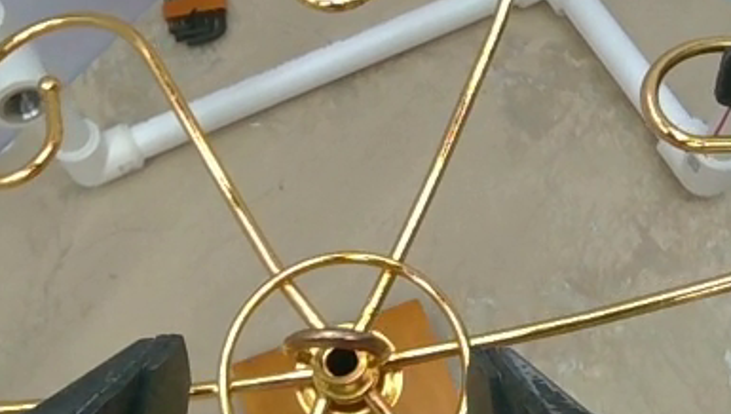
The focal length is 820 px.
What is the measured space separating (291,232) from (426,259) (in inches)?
3.66

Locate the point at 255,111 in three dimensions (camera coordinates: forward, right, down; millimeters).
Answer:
(586, -79, -68)

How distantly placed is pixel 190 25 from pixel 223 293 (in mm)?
220

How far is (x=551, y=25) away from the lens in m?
0.610

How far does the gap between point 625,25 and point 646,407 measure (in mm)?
285

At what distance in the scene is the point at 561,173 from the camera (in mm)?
556

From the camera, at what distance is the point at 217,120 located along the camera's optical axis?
0.578 metres

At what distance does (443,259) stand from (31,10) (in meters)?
0.332

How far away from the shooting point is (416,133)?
579mm

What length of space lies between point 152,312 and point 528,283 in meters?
0.245

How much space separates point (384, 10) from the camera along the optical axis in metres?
0.630

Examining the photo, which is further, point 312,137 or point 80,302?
point 312,137

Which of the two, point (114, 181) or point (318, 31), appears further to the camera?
point (318, 31)

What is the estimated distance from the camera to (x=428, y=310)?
1.689 ft

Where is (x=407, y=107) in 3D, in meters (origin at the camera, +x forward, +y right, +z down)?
(0.590, 0.030, -0.072)

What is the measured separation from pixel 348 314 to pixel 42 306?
20.5 centimetres

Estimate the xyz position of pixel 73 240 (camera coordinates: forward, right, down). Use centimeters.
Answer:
(56.3, -20.2, 2.3)

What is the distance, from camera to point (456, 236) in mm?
542

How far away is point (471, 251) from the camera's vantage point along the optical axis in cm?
53.7

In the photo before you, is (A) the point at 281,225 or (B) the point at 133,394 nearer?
(B) the point at 133,394

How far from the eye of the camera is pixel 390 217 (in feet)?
1.810

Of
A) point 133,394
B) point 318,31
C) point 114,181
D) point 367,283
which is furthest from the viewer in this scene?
point 318,31

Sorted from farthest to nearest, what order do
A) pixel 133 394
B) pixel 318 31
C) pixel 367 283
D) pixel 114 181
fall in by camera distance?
1. pixel 318 31
2. pixel 114 181
3. pixel 367 283
4. pixel 133 394
